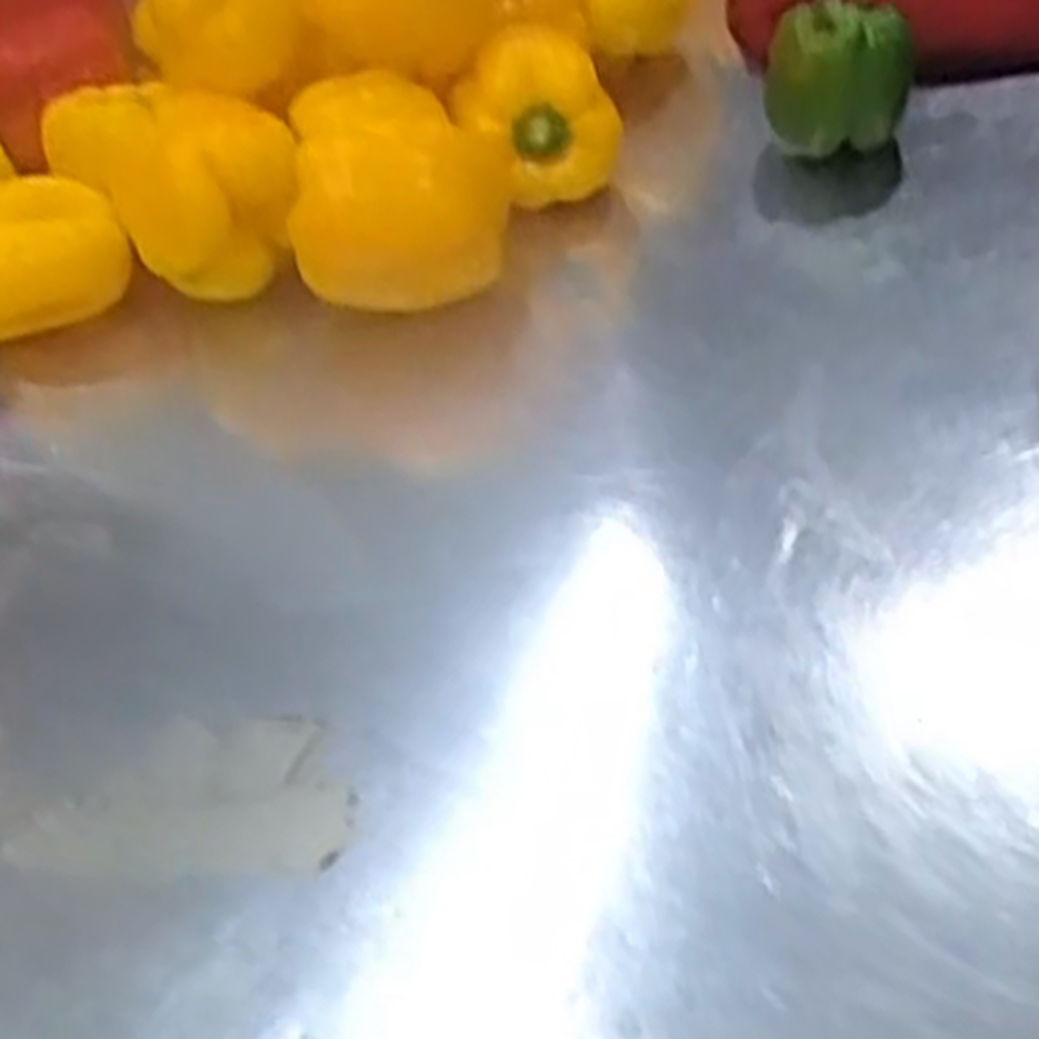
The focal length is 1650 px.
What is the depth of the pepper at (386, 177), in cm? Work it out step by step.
Opposite edges: (384, 70), (384, 312)
Actual span: about 12.2 cm
Apparent span = 312 - 70 = 242 px
Depth = focal length * actual span / apparent span = 1650 * 12.2 / 242 = 83.2 cm
